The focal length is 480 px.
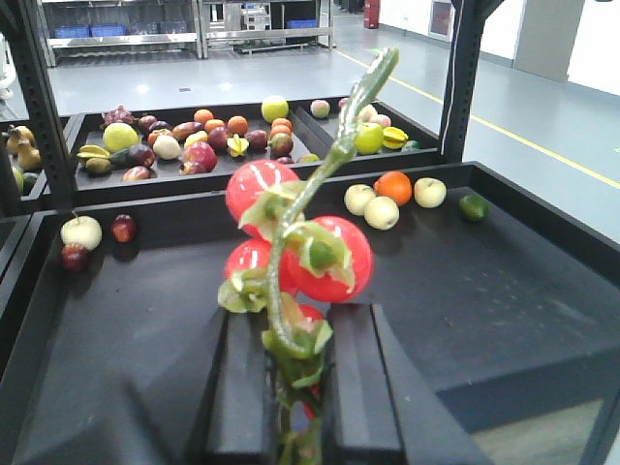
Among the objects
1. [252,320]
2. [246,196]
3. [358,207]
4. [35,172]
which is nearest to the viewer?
[252,320]

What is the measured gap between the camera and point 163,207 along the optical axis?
3.908ft

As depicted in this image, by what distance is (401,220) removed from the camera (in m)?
1.235

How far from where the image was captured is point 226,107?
1.941 metres

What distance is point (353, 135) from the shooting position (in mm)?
133

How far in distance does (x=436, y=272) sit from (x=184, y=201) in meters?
0.627

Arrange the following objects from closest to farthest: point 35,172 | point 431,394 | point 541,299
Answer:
point 431,394, point 541,299, point 35,172

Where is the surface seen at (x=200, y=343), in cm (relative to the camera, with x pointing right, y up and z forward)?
(-2.0, -2.7, 9.9)

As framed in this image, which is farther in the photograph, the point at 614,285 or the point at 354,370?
the point at 614,285

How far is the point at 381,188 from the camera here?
1.264 m

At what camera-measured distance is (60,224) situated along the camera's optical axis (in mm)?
1143

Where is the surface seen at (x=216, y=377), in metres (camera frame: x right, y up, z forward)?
(-0.015, -0.031, 0.089)

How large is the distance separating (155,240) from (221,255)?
0.182 metres

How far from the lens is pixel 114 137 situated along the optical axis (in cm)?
156.0

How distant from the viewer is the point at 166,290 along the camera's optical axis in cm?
97.8

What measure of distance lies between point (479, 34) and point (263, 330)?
50.77 inches

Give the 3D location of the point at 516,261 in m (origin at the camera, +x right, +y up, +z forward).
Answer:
(0.480, -0.109, 1.056)

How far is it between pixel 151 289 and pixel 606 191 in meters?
3.013

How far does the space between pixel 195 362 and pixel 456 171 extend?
4.547ft

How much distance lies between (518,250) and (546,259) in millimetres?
59

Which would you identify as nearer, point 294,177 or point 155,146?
point 294,177

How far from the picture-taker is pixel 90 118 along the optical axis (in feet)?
5.936

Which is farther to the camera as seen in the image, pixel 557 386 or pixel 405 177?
pixel 405 177
